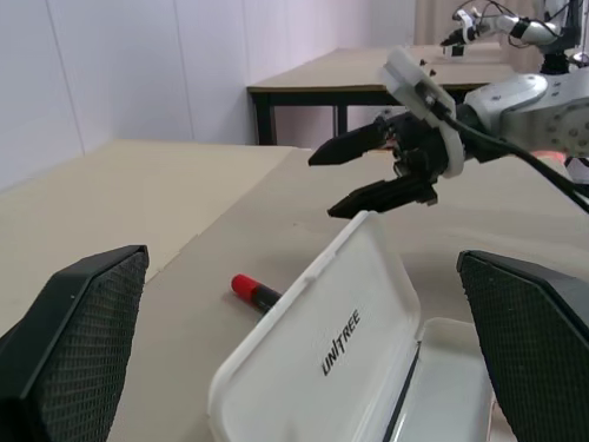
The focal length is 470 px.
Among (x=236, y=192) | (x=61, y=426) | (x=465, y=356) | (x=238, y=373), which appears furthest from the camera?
(x=236, y=192)

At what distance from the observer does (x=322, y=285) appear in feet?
0.82

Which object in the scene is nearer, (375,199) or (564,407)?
(564,407)

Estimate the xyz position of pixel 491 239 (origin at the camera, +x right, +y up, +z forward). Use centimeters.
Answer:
(19.4, -1.9, 46.5)

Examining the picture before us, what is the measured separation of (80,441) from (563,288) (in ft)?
0.26

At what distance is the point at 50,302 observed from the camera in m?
0.07

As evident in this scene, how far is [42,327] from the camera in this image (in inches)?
2.46

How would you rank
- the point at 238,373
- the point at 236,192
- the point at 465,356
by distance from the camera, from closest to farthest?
the point at 238,373, the point at 465,356, the point at 236,192

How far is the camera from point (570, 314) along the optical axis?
2.74 inches

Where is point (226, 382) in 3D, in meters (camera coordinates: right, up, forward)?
(-0.027, -0.063, 0.179)

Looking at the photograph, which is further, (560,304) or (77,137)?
(77,137)

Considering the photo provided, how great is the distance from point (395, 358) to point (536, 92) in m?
0.23

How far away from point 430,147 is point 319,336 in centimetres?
18.2

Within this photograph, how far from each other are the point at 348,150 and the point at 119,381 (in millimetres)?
339

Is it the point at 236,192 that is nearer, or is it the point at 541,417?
the point at 541,417

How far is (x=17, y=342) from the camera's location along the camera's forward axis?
6.0cm

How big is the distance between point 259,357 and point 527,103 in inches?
11.49

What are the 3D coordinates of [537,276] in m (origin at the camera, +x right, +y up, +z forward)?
(0.041, -0.009, 0.079)

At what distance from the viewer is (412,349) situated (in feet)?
1.05

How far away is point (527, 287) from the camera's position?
0.08 m

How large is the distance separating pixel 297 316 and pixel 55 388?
17.2 cm

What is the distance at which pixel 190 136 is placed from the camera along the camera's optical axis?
1.01 m

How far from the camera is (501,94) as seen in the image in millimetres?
376
